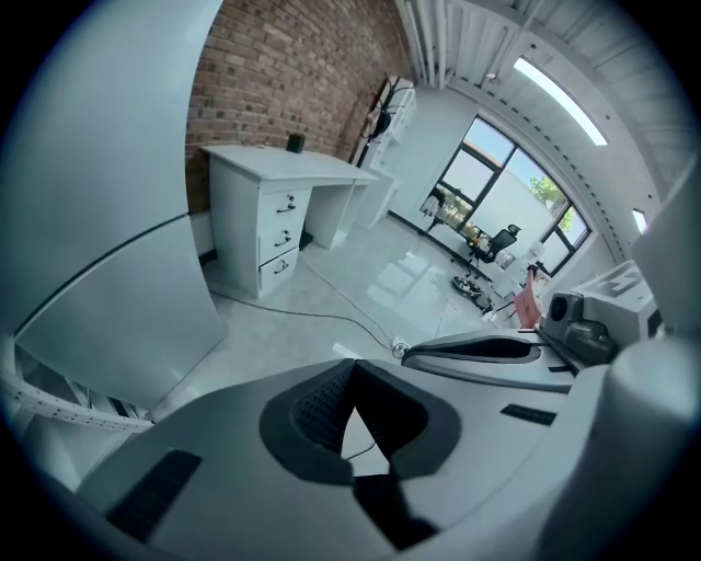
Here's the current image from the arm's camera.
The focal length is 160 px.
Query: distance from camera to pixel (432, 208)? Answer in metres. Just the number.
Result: 2.95
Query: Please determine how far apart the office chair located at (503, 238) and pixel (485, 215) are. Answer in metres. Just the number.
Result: 0.63
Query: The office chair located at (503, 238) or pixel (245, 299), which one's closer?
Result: pixel (245, 299)
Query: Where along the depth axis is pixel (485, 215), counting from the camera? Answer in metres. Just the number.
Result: 2.69
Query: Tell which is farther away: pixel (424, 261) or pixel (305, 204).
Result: pixel (424, 261)
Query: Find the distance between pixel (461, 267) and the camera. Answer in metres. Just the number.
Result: 2.86
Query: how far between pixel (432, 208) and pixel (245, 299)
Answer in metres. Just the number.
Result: 3.37
